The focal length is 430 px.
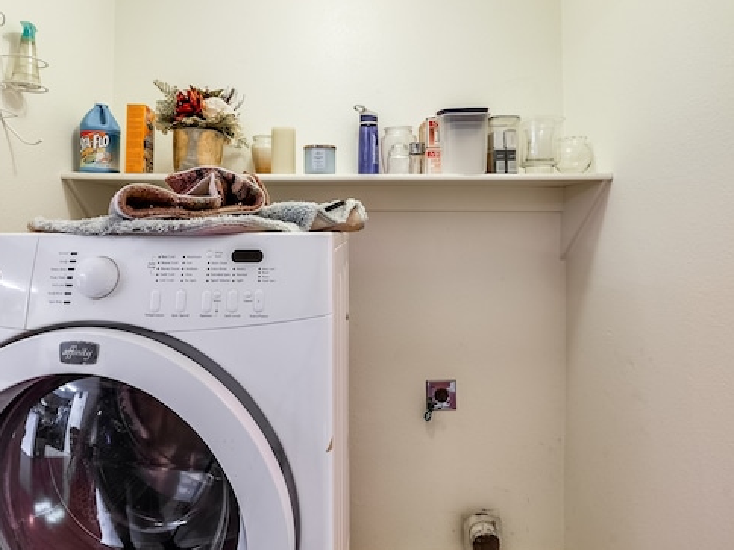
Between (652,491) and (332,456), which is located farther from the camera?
(652,491)

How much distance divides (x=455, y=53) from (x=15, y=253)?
1284 mm

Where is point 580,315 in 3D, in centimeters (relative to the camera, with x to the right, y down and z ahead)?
(63, 12, 130)

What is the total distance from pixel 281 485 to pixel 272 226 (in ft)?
1.23

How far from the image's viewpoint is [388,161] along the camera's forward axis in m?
1.28

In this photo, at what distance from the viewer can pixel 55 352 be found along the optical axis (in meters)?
0.60

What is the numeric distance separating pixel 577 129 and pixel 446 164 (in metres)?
0.42

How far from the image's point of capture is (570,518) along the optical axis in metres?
1.36

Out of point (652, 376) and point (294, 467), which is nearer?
point (294, 467)

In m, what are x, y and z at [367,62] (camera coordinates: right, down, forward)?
(0.00, -0.68, 1.36)

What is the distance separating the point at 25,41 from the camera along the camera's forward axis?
0.93 meters

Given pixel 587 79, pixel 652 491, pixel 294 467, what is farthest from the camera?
pixel 587 79

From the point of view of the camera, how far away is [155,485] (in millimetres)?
736

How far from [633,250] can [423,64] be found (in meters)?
0.84

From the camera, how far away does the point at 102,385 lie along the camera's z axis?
694mm

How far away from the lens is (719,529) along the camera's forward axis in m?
0.78

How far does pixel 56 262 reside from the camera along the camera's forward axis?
0.63 meters

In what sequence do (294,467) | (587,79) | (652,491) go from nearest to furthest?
(294,467), (652,491), (587,79)

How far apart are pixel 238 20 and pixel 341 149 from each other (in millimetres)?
536

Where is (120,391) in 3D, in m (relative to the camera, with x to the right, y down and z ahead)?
(-0.40, 0.19, 0.70)

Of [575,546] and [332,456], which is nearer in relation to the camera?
[332,456]

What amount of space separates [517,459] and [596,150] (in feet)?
3.17

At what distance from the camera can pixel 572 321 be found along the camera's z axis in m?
1.35
